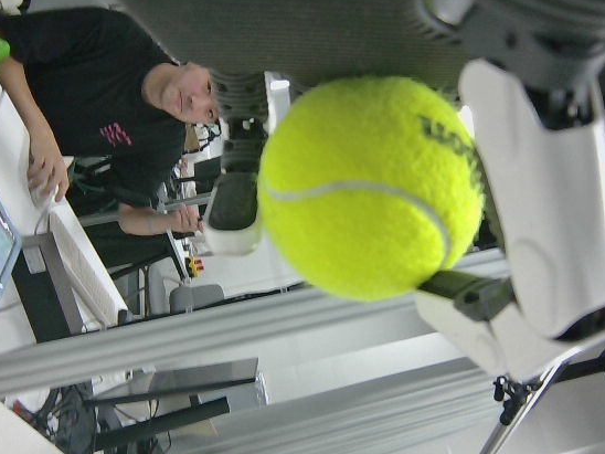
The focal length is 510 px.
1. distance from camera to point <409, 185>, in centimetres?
10.3 centimetres or so.
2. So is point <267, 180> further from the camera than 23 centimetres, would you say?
no
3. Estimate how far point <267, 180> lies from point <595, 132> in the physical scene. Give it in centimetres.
It comes to 6.6 centimetres.
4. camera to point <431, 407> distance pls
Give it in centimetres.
Looks like 256.6 centimetres.
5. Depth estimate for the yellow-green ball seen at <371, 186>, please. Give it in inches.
It's roughly 4.1 inches from the lens.
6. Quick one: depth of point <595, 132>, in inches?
It's roughly 2.9 inches from the lens.
